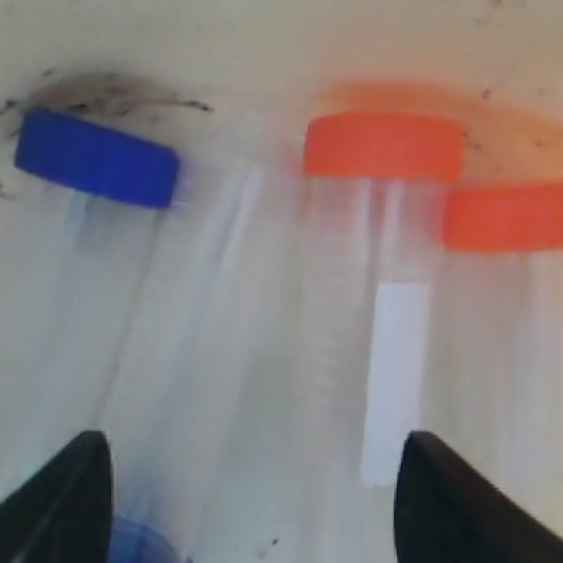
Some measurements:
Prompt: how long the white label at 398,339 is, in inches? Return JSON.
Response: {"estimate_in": 2.1}

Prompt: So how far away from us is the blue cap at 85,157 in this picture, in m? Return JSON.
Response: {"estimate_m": 0.143}

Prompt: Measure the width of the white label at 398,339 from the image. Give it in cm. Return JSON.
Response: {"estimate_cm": 1.3}

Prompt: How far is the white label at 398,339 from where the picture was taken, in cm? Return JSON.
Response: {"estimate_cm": 16.9}

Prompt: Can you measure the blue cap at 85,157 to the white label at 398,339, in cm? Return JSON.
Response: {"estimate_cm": 8.6}

